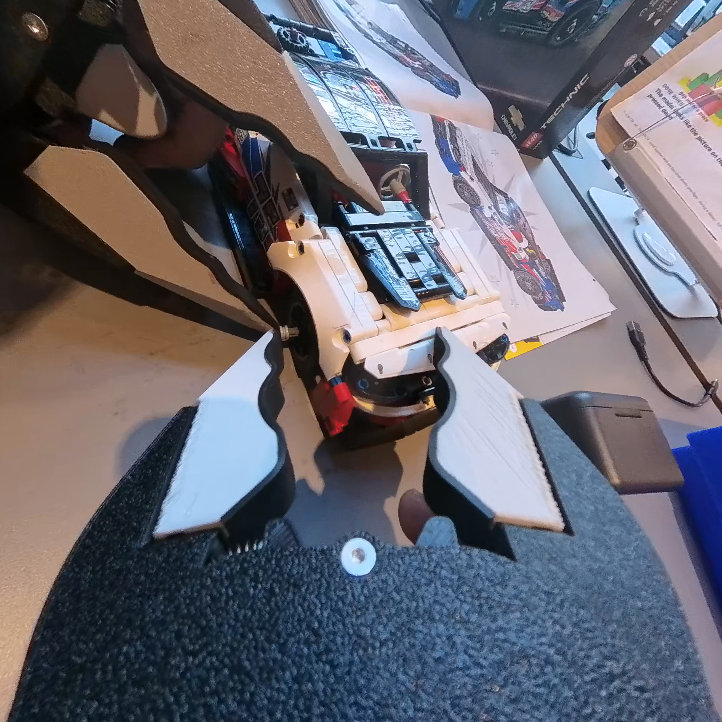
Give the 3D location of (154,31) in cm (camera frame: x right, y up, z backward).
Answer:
(-6.4, 10.2, -9.5)

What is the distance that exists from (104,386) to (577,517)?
0.571 feet

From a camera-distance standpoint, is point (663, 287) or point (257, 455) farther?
point (663, 287)

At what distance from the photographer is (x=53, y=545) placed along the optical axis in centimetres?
10.9

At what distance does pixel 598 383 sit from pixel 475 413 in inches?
10.17

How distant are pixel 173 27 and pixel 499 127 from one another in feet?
1.531

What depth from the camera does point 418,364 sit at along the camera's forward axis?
0.142 m

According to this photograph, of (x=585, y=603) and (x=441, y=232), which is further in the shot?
(x=441, y=232)

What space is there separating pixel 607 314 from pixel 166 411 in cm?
39.2

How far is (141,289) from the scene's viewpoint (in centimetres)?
15.7

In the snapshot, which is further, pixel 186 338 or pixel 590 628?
pixel 186 338

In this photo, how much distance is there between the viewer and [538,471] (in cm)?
7.1

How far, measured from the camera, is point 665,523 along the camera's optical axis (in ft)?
0.764

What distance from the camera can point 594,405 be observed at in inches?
7.14

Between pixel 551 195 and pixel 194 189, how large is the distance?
425 mm

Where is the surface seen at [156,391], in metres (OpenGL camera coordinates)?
(-0.095, -0.014, -0.141)

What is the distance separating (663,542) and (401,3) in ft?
2.454

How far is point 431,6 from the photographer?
0.508 meters

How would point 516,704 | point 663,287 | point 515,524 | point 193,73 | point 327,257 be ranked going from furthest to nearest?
point 663,287, point 327,257, point 193,73, point 515,524, point 516,704

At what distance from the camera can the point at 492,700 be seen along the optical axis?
3.8cm

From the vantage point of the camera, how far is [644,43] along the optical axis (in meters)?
0.322

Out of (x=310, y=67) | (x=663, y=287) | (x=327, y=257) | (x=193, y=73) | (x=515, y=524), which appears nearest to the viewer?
(x=515, y=524)

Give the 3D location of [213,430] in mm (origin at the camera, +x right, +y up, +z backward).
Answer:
(-39, -18, -81)
